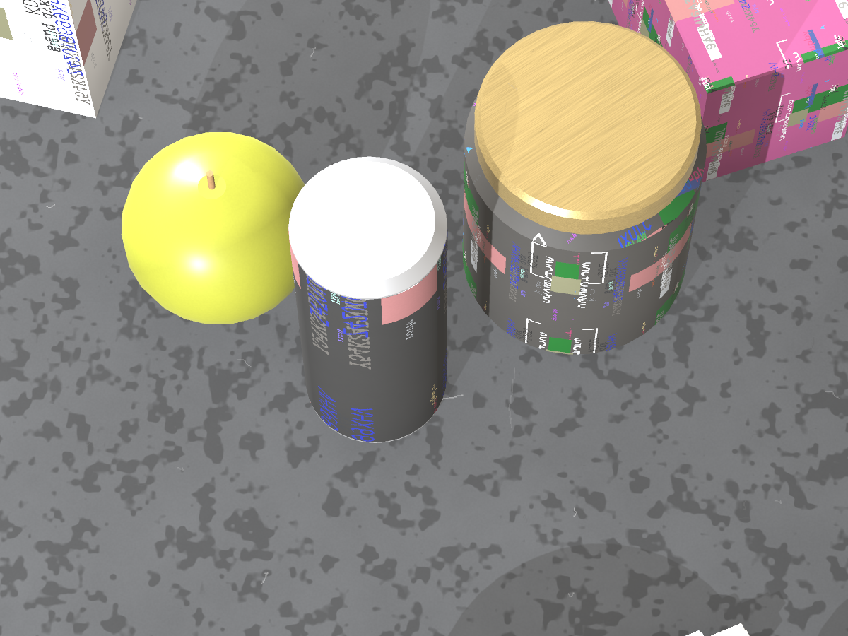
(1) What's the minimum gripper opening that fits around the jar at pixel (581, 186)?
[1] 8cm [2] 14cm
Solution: [1] 8cm
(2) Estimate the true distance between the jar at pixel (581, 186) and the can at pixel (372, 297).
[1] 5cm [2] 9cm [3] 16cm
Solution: [2] 9cm
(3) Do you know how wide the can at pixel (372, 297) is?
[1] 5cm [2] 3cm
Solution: [1] 5cm
